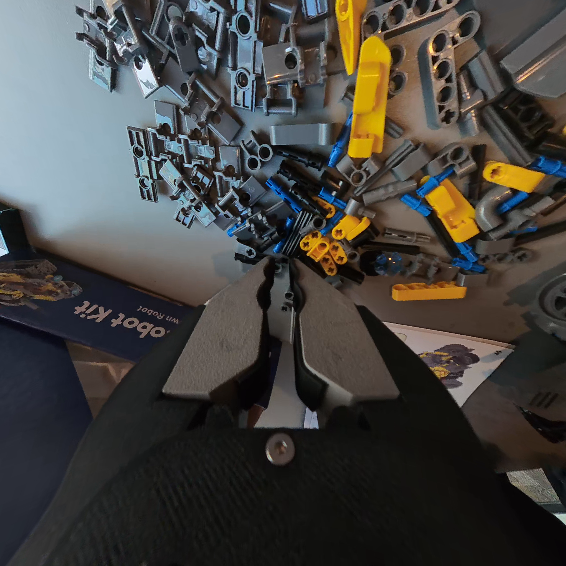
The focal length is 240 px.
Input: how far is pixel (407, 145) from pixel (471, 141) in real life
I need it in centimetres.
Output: Just about 2.7 centimetres.
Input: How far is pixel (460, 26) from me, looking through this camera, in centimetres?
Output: Pixel (460, 26) sits about 8.5 centimetres away.
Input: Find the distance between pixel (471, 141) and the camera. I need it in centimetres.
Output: Its depth is about 10.4 centimetres.
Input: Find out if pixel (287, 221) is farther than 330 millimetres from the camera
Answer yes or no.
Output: No
